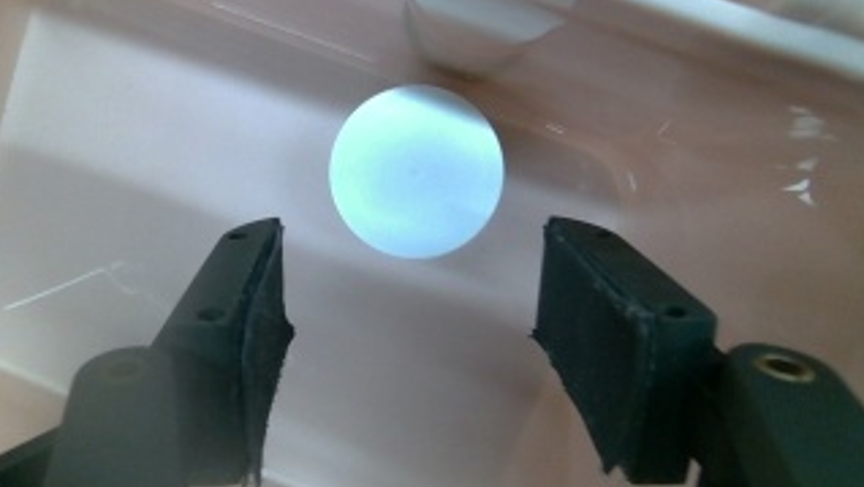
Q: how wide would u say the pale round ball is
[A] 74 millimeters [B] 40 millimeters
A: B
